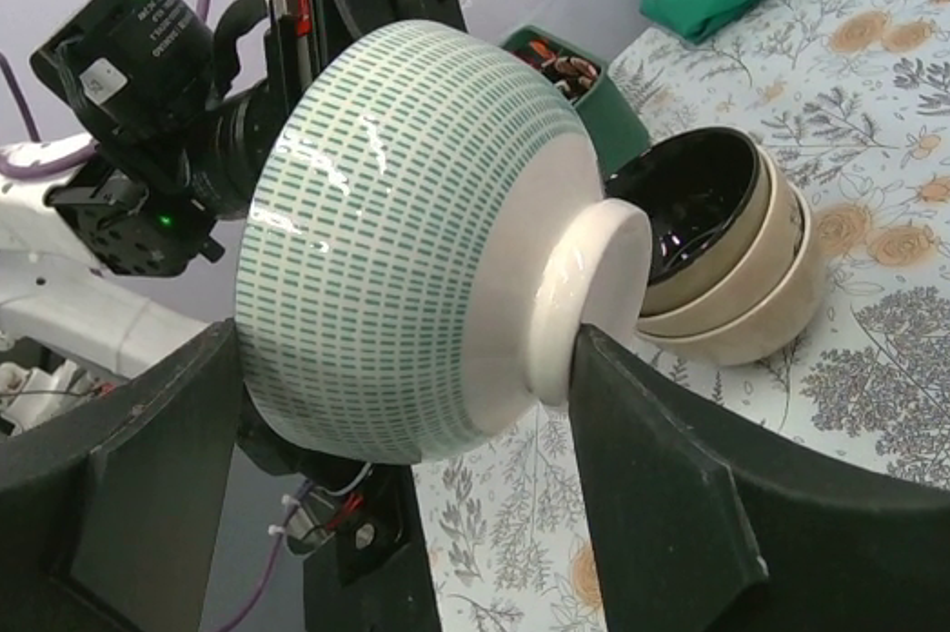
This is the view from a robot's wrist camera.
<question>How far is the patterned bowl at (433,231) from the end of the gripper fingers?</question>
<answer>0.031 m.</answer>
